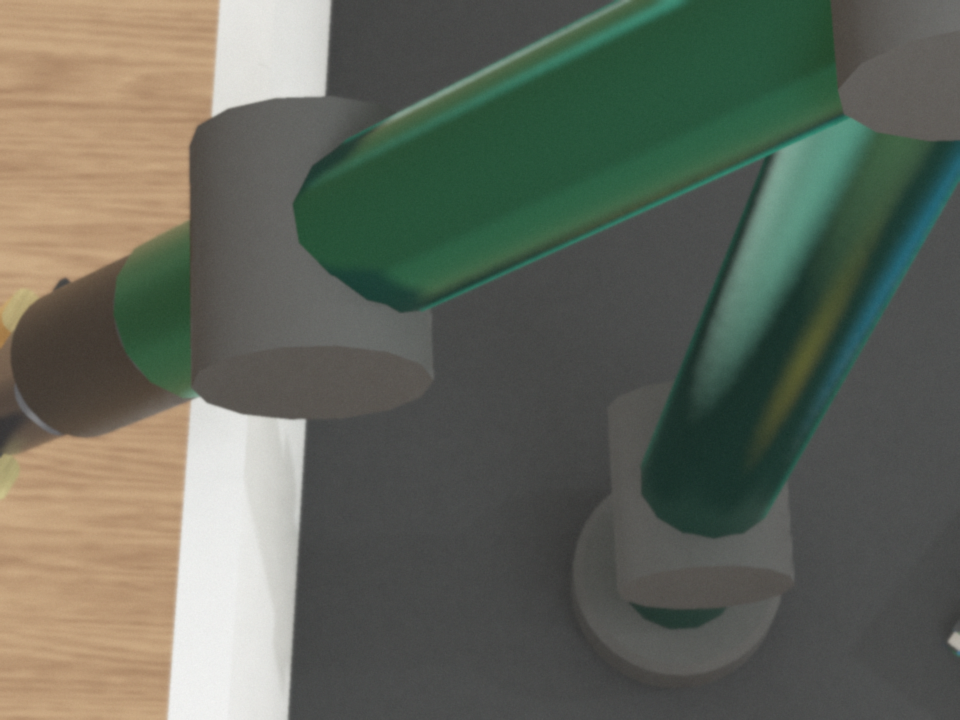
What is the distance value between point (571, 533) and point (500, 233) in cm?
56.0

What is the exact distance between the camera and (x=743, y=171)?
143.6cm

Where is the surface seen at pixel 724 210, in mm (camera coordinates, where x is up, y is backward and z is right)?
(70, -1430, 115)

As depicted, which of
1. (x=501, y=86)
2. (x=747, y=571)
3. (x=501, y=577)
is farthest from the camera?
(x=501, y=577)

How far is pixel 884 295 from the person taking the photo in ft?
3.068

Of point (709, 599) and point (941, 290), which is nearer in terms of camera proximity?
point (709, 599)

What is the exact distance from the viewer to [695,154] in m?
0.793

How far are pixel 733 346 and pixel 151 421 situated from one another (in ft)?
4.197

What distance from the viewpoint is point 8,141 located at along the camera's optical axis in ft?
7.542

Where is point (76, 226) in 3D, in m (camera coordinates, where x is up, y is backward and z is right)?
(0.100, -2.278, -0.302)

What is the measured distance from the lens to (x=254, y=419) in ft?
3.581

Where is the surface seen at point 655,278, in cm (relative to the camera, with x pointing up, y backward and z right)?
(3.8, -141.9, 8.2)

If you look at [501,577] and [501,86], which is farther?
[501,577]

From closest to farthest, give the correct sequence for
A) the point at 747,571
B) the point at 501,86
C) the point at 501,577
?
the point at 501,86 < the point at 747,571 < the point at 501,577

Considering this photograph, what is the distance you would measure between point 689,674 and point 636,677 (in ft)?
0.102

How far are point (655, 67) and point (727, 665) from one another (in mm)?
592

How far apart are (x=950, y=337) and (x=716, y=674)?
20.0 cm

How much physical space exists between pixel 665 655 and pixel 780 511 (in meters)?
0.146

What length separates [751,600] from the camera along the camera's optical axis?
123.6cm

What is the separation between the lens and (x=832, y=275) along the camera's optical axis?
2.964ft

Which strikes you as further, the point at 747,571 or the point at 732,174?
the point at 732,174

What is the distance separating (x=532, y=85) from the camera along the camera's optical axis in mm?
812

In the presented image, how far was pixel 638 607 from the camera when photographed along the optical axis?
1.325 m
